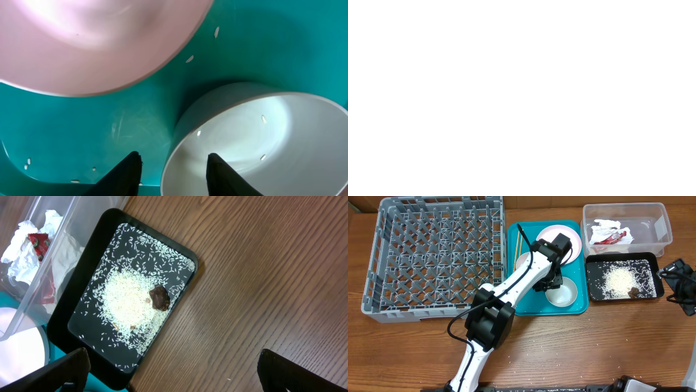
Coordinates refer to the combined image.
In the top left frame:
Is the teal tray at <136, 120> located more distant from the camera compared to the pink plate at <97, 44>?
yes

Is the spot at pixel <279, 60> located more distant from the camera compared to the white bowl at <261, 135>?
no

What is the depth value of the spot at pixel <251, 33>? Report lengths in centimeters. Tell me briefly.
The camera sees the spot at pixel <251, 33> at a depth of 11.6 centimeters.

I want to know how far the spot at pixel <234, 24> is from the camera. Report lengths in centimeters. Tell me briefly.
The distance between the lens and the spot at pixel <234, 24> is 11.3 centimeters.

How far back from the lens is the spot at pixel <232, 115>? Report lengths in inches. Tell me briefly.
The spot at pixel <232, 115> sits 5.5 inches from the camera.

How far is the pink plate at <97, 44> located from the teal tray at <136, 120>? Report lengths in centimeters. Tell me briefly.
The pink plate at <97, 44> and the teal tray at <136, 120> are 6.2 centimeters apart.

